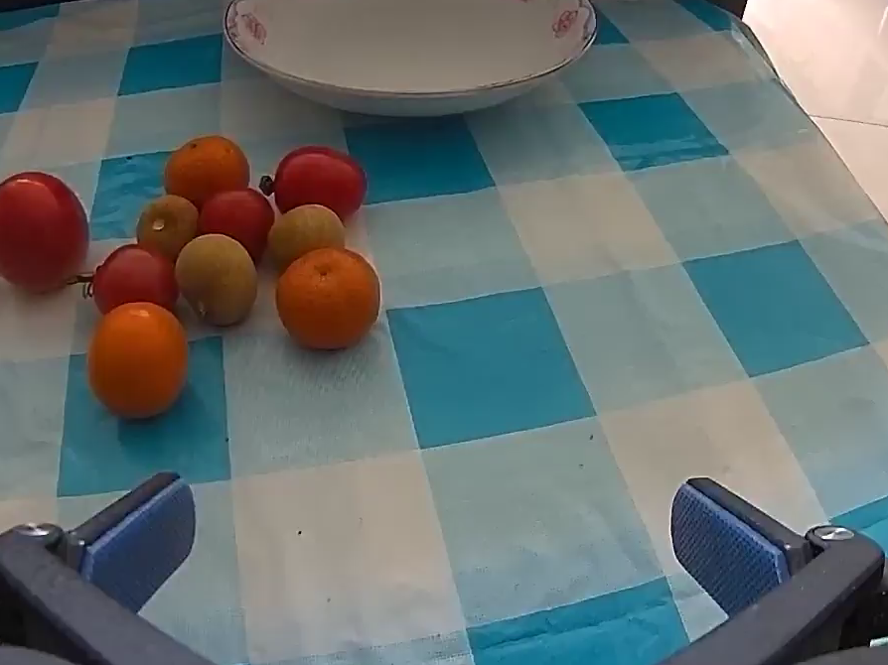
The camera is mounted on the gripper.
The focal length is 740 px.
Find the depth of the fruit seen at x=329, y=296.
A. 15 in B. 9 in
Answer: B. 9 in
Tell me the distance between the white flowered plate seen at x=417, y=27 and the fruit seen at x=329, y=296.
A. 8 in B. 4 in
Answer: A. 8 in
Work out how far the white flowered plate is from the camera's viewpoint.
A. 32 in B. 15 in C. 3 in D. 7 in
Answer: B. 15 in
